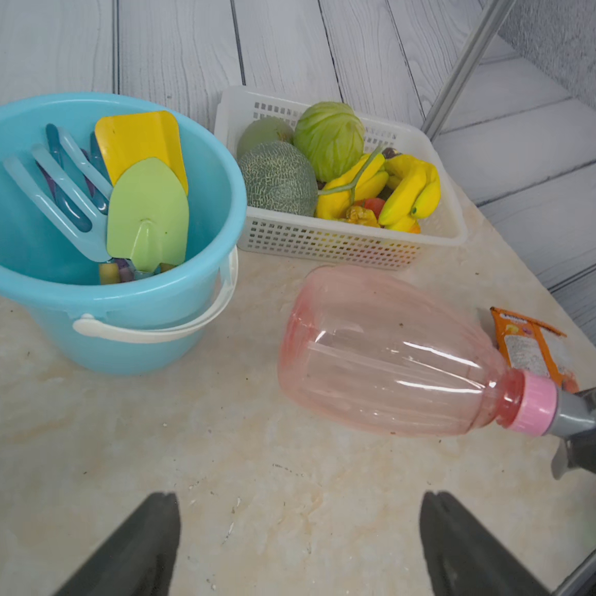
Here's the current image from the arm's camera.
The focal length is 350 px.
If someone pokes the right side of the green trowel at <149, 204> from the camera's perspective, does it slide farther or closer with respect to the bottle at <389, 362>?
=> Farther
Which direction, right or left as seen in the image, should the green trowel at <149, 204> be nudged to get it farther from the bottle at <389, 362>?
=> Left
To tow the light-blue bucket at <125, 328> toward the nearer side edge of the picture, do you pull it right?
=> No
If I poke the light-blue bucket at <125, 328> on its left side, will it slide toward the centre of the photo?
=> Yes
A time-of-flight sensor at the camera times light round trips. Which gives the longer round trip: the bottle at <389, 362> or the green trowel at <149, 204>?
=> The green trowel
